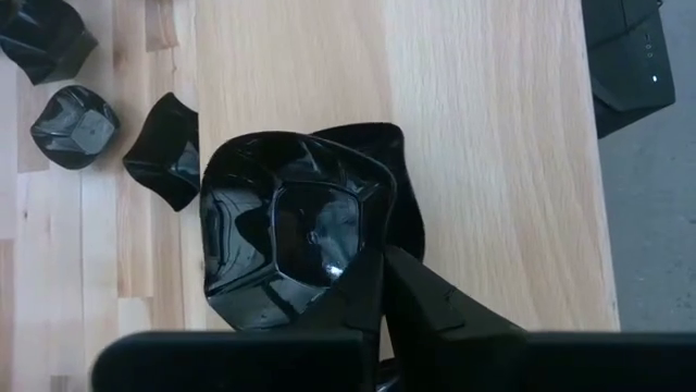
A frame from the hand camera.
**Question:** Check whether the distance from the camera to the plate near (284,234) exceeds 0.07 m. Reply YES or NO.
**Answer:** YES

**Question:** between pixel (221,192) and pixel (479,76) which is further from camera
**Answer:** pixel (479,76)

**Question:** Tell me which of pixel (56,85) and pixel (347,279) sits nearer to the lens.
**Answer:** pixel (347,279)

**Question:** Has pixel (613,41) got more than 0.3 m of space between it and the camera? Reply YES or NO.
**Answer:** YES

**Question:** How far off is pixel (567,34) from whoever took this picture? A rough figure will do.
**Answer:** 0.16 m

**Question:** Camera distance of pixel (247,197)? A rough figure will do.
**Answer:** 0.12 m

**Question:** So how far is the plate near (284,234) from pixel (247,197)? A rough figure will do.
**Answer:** 0.02 m

